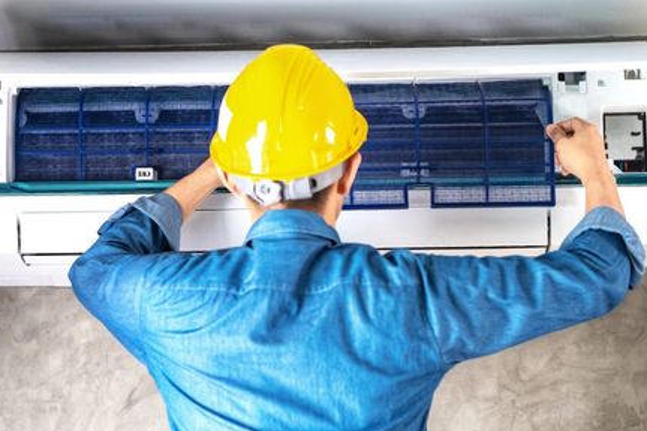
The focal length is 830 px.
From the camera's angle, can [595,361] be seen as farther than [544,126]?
Yes

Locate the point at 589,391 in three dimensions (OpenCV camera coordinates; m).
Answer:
(0.66, 0.44, 2.09)

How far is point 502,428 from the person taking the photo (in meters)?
2.07

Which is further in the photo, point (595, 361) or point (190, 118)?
point (595, 361)

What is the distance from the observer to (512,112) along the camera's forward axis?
171 cm

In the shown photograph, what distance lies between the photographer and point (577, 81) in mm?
1713

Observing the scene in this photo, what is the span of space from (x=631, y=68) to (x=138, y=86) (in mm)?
999

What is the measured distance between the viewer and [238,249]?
48.6 inches

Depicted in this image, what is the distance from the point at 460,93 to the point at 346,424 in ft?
2.69

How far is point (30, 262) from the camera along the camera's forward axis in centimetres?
175

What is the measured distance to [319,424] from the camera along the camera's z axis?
3.80 ft

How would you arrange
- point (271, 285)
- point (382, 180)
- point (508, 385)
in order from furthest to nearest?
point (508, 385) → point (382, 180) → point (271, 285)

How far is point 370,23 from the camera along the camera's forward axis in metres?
1.97

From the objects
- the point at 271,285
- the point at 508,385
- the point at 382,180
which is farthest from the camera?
the point at 508,385

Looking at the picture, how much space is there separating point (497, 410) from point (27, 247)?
1.19 meters

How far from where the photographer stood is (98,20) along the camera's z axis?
188cm

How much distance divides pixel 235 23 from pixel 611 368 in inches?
49.3

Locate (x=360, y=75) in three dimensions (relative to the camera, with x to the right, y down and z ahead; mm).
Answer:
(74, -284, 1698)

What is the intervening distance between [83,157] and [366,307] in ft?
2.72

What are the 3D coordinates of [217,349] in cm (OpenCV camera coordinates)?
(-15, 19, 116)

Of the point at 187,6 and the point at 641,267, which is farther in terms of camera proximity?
the point at 187,6

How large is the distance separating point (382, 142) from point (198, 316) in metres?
0.68

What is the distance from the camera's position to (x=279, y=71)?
50.8 inches
